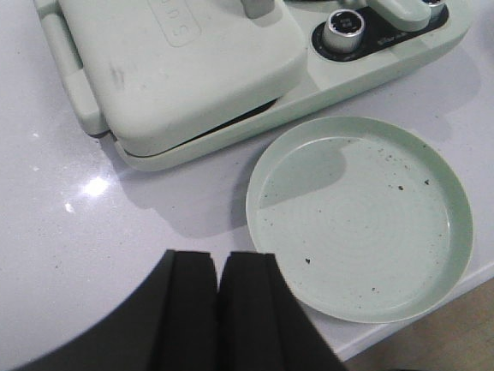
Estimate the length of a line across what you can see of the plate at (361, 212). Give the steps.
Real size ≈ 18.4 cm
Edge pixels: (289, 131), (434, 305)
Size in the image = √((434 − 289)² + (305 − 131)²) = 226 px
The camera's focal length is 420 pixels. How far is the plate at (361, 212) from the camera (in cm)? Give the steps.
Distance from the camera = focal length × real size / size in the image = 420 × 18.4 / 226 = 34.2 cm
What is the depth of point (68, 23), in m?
0.358
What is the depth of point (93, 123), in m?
0.329
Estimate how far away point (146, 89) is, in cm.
31.3
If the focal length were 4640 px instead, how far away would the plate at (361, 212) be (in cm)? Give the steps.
Distance from the camera = focal length × real size / size in the image = 4640 × 18.4 / 226 = 377.8 cm
